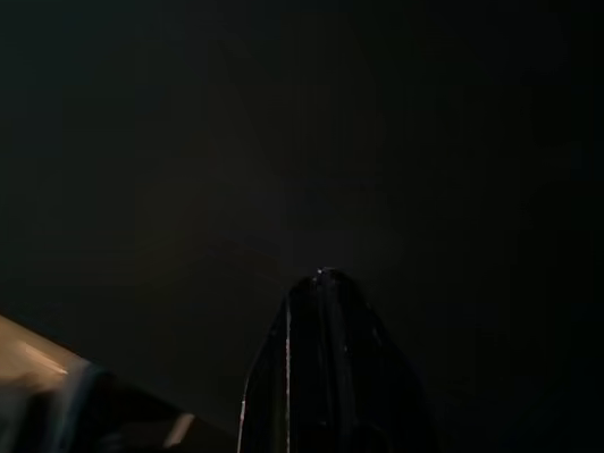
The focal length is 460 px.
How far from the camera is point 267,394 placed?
0.243 ft

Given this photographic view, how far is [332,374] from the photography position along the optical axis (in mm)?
72

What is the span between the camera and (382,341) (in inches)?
3.16

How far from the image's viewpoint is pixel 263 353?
96 mm

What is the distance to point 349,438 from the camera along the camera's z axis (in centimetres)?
6.3

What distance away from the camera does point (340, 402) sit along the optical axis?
0.067m

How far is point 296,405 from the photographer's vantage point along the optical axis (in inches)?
2.69

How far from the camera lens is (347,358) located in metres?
0.074
